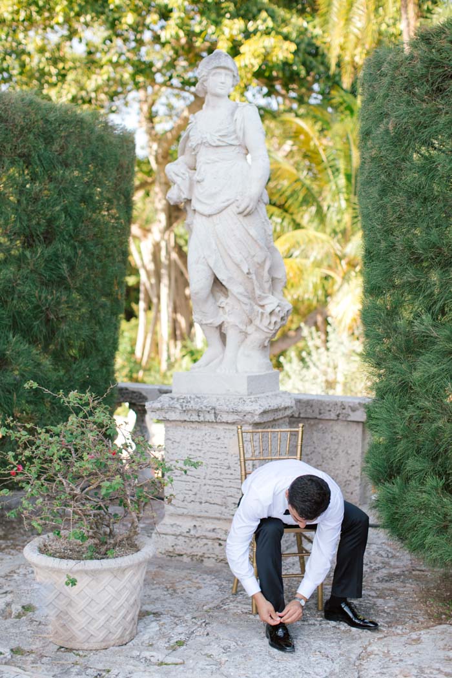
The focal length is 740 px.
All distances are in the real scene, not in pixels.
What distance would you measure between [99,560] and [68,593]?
0.20 m

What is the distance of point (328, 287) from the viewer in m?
12.9

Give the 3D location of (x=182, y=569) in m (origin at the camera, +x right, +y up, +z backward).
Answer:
(-0.26, -1.37, -4.43)

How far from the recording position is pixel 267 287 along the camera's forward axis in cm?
472

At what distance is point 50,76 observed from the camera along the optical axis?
11430 mm

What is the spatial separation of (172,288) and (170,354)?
1.36 m

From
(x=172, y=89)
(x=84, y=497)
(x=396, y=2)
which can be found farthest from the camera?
(x=172, y=89)

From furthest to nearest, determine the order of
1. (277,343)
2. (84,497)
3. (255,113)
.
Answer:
(277,343) → (255,113) → (84,497)

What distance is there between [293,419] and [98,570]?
245 cm

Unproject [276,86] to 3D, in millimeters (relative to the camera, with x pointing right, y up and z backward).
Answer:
(901, 4495, -13195)

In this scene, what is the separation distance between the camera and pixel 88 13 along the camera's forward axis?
10609mm

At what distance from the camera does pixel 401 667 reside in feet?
10.2

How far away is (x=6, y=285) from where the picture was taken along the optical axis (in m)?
4.80

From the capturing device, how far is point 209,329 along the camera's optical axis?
4.80m

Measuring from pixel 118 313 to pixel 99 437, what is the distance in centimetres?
236

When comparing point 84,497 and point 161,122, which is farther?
point 161,122

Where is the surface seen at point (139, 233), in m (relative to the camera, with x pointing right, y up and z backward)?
(-1.80, 2.20, -15.50)

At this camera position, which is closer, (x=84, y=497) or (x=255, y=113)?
(x=84, y=497)

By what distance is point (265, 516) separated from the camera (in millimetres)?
3492

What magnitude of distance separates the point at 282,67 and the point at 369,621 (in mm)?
9250

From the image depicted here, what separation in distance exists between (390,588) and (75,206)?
10.5 feet

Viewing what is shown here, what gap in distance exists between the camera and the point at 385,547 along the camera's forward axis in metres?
4.79
